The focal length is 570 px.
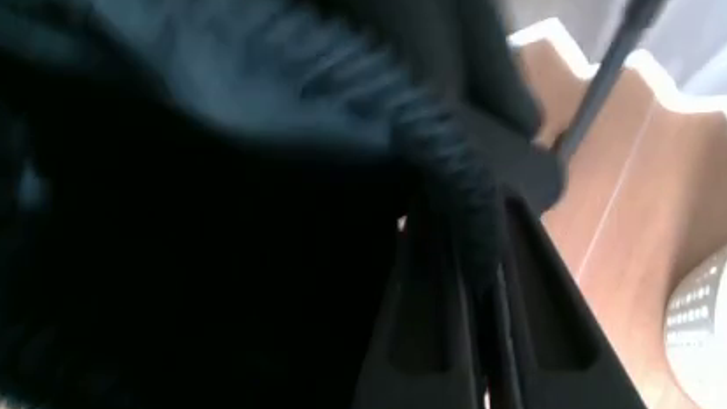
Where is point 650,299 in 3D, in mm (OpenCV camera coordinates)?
(593, 196, 1109)

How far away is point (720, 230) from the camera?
1122 millimetres

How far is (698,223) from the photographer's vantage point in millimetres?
1136

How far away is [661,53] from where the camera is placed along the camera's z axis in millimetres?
1061

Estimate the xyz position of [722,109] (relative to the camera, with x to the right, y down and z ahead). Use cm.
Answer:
(78.0, -20.7, 115.7)

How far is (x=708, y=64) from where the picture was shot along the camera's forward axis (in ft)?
3.434

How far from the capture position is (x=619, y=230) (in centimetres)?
115.6

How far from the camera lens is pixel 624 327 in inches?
43.53

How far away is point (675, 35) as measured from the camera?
3.269 feet

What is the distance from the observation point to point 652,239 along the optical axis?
1.142 meters

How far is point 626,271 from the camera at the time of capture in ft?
3.721

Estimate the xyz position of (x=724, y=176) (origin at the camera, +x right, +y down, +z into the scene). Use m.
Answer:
(0.784, -0.062, 1.154)
